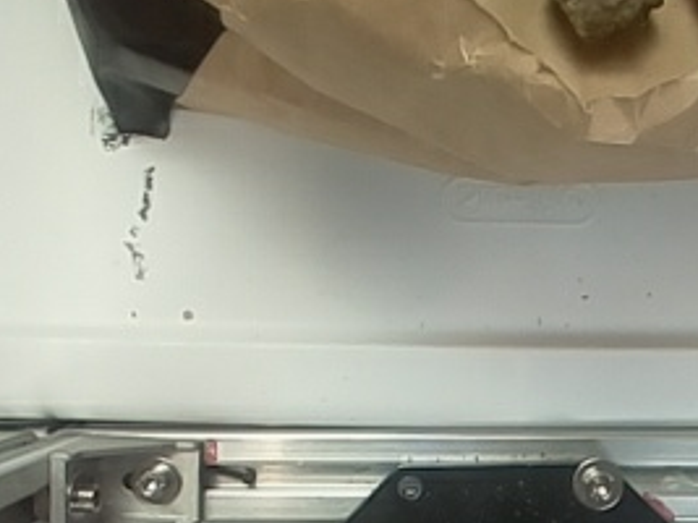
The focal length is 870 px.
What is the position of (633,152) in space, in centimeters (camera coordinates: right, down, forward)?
(5.2, -2.0, 15.7)

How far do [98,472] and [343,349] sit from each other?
8.7 centimetres

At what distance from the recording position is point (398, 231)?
28.4 cm

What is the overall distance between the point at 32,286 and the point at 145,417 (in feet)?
0.19

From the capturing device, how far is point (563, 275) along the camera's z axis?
27.9 cm

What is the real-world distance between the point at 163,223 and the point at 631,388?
16.2 cm

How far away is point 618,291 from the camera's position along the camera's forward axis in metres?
0.28

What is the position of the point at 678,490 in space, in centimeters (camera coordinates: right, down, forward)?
(10.8, 7.4, 27.0)

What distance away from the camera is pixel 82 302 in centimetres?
29.1

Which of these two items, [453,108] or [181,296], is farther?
[181,296]

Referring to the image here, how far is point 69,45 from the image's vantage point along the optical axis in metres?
0.29

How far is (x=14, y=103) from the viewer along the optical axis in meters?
0.30

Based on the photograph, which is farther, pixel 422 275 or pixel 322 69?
pixel 422 275

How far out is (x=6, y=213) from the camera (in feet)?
0.96

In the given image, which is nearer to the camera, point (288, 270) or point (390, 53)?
point (390, 53)

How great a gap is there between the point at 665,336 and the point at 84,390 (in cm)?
19.2

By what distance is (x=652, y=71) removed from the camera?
0.911 ft

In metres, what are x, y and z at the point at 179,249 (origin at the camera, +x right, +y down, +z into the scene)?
(-0.056, -0.004, 0.289)

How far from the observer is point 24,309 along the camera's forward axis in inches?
11.52

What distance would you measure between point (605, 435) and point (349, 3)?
0.567 feet

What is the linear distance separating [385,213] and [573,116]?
135 mm
